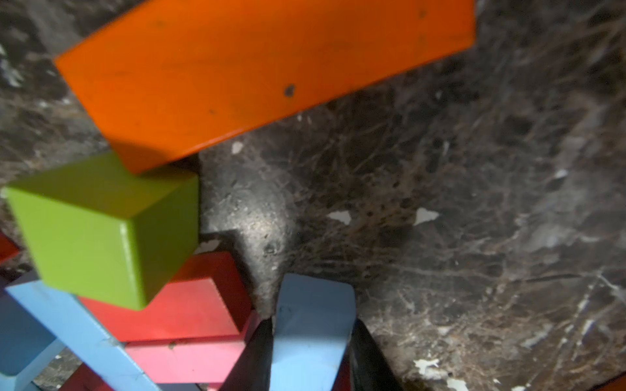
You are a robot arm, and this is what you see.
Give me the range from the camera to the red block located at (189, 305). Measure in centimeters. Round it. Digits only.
8

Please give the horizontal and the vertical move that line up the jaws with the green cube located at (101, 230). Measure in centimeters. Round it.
5 to the left, then 6 up

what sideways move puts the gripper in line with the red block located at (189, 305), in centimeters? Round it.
5 to the left

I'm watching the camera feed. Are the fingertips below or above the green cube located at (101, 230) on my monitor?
below

